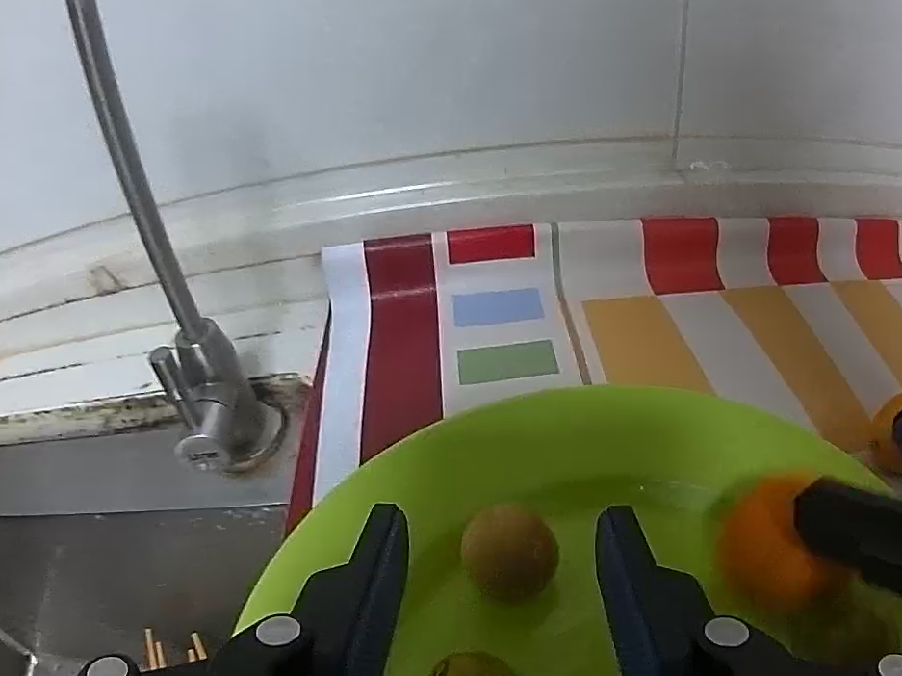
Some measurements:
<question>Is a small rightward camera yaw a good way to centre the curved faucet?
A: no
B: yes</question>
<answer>A: no</answer>
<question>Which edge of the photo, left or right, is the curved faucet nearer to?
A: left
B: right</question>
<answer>A: left</answer>
